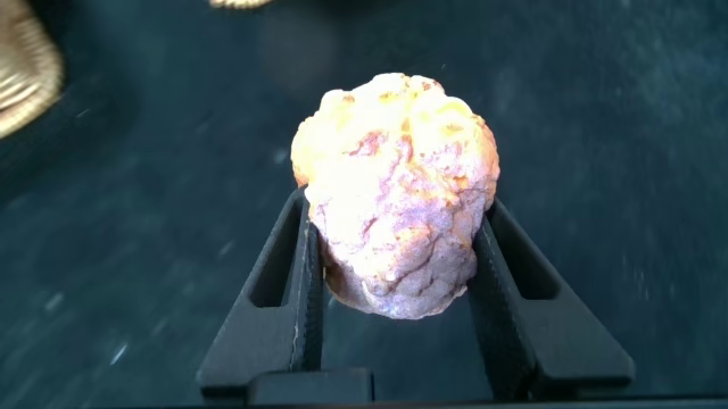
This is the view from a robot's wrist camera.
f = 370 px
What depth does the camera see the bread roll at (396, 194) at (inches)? 3.5 inches
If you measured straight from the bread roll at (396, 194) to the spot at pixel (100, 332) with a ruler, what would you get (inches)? 6.3 inches
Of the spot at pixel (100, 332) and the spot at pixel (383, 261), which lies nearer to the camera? the spot at pixel (383, 261)
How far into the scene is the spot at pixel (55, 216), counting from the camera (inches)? 6.6 inches
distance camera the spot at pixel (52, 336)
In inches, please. 6.4 inches
